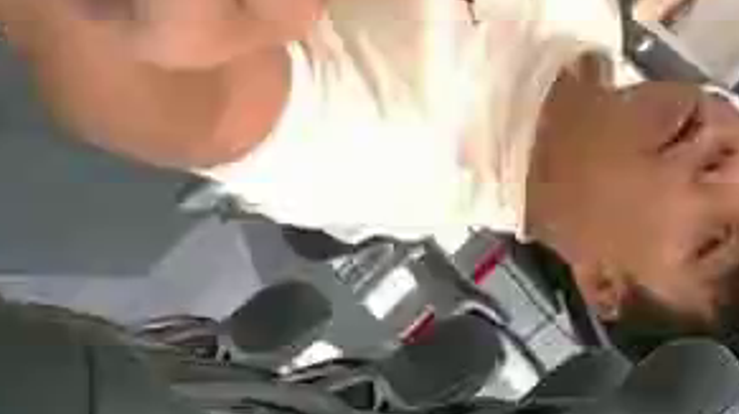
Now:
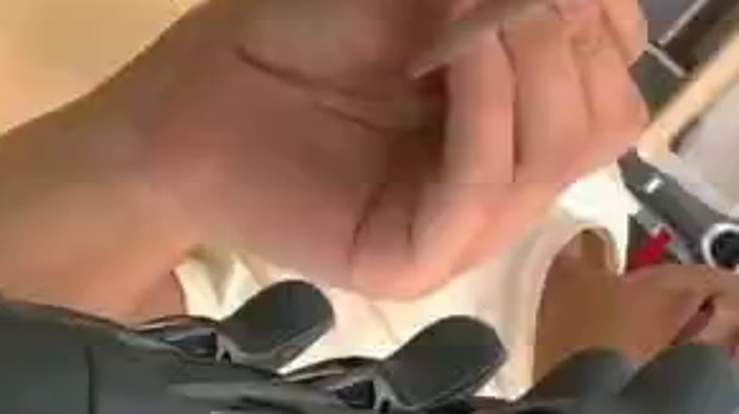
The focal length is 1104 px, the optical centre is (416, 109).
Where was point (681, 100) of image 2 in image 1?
out of view
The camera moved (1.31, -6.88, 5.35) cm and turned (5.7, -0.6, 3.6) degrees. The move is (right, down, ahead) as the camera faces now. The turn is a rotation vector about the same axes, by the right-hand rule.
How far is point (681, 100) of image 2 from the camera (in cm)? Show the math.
Match in image 1: out of view, so can't triangulate
Depth ≈ 229.4 cm
